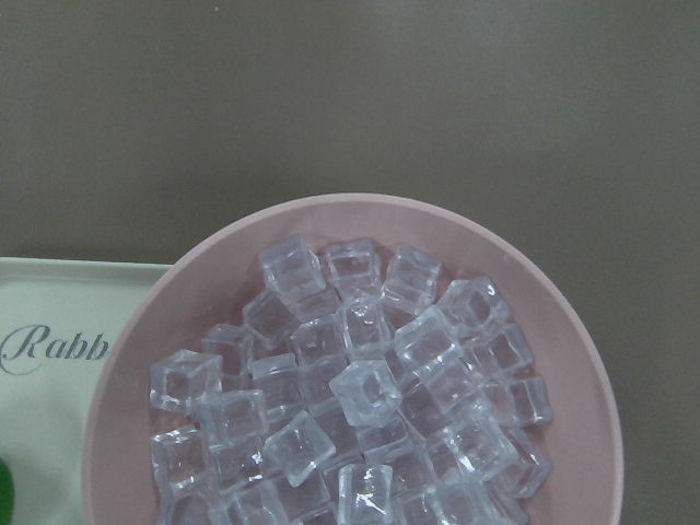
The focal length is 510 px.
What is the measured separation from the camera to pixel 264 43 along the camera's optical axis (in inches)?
12.38

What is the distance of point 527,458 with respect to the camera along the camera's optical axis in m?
0.23

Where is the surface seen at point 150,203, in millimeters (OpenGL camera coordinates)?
(-117, 36, -297)

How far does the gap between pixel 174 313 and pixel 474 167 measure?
0.20 metres

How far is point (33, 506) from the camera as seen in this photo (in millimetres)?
267

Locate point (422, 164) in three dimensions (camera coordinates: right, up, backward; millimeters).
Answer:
(44, 62, -310)

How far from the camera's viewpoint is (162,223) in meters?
0.29

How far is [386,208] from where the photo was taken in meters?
0.20

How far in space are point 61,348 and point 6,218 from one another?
0.08 meters

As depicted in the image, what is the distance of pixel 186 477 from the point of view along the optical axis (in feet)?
0.70

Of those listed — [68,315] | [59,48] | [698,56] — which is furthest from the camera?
[698,56]

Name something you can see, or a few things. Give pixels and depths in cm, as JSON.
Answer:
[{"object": "ice", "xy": [368, 394], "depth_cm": 22.6}]

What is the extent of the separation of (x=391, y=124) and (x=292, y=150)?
0.06 meters

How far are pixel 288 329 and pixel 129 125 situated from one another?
0.17m

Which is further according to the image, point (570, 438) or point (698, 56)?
point (698, 56)

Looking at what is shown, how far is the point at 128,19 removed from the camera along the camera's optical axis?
0.31m

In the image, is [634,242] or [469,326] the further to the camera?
[634,242]

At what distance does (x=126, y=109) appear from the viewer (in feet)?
0.99
